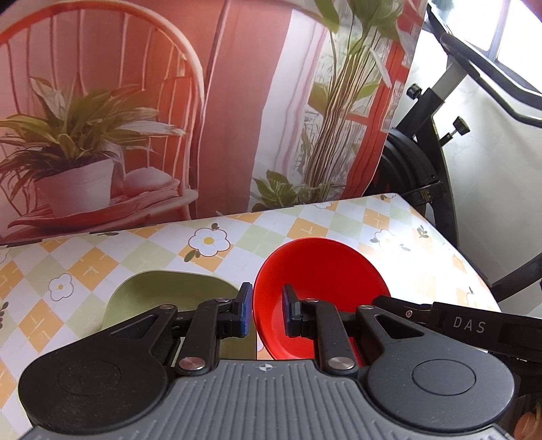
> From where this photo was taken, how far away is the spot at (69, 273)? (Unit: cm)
around 25.8 centimeters
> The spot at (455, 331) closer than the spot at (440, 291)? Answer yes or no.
yes
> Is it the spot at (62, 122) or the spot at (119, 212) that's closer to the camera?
the spot at (62, 122)
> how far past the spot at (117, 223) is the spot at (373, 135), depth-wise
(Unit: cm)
around 18.3 centimeters
